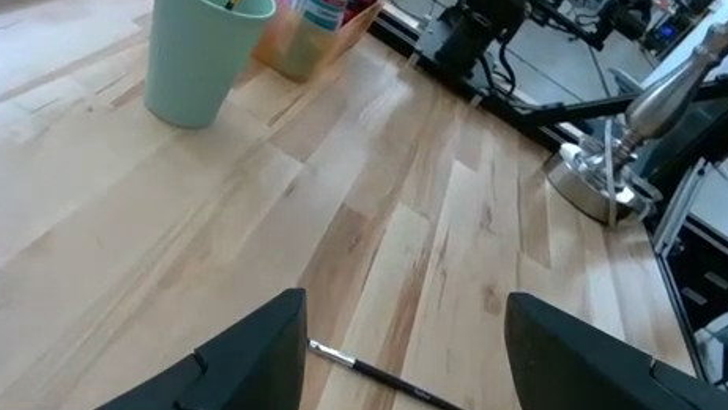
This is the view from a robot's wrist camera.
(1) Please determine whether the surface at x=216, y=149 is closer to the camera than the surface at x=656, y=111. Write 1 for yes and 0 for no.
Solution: 1
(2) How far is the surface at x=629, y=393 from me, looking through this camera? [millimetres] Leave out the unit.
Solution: 64
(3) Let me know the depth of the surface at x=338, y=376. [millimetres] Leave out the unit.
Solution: 305
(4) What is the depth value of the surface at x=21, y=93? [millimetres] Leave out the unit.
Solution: 344
